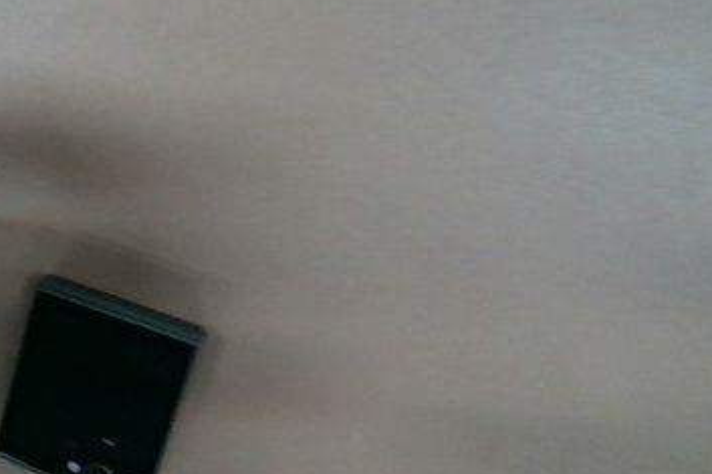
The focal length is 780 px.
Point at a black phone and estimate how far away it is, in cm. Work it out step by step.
Position in the image: (103, 364)
Endpoints: (17, 365), (171, 419)
Size in pixels = √((171 − 17)² + (419 − 365)²) = 163 px
Actual size ≈ 6.8 cm
Depth = focal length × actual size ÷ size in pixels = 780 × 6.8 ÷ 163 = 32.5 cm
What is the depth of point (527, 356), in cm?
31.0
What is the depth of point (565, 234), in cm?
30.0
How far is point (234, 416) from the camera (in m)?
0.330
